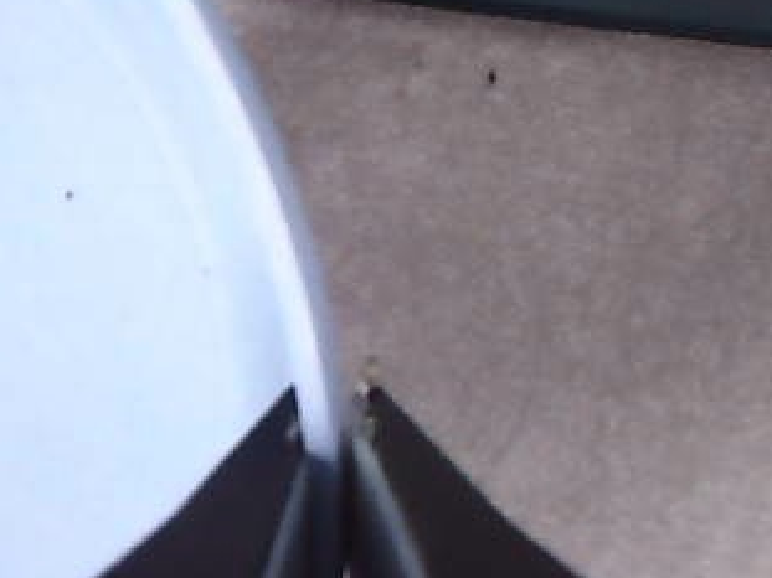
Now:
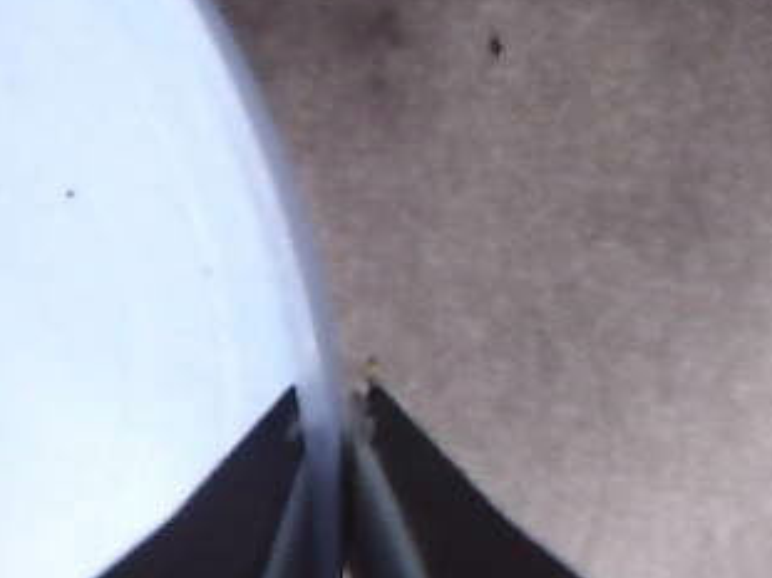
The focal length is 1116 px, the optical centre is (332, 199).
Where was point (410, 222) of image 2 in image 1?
[404, 198]
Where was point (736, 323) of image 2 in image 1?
[637, 285]
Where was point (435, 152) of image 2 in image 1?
[430, 149]
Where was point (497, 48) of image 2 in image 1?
[485, 81]
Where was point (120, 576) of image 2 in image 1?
on the gripper
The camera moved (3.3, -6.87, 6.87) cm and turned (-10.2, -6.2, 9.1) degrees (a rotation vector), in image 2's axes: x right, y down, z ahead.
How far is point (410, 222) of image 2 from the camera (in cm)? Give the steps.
Same point in image 1: (404, 198)
Lens distortion: small
With the camera's turn undone = (404, 198) rotated by (10.2, 6.2, -9.1) degrees = (512, -25)
Disparity in y = -25 - 222 = -247 px
Pixels from centre = -25 - 199 = -224 px
Depth = (focal length * move down - pixels from centre * move ahead) / disparity = (1116 * (-6.87) - (-224) * 6.87) / (-247) = (-7666.92 - (-1538.88)) / (-247) = -6128.04 / (-247) = 24.8 cm
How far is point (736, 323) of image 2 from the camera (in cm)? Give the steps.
Same point in image 1: (637, 285)
Lens distortion: small
With the camera's turn undone = (637, 285) rotated by (10.2, 6.2, -9.1) degrees = (768, 24)
Disparity in y = 24 - 323 = -299 px
Pixels from centre = 24 - 199 = -175 px
Depth = (focal length * move down - pixels from centre * move ahead) / disparity = (1116 * (-6.87) - (-175) * 6.87) / (-299) = (-7666.92 - (-1202.25)) / (-299) = -6464.67 / (-299) = 21.6 cm
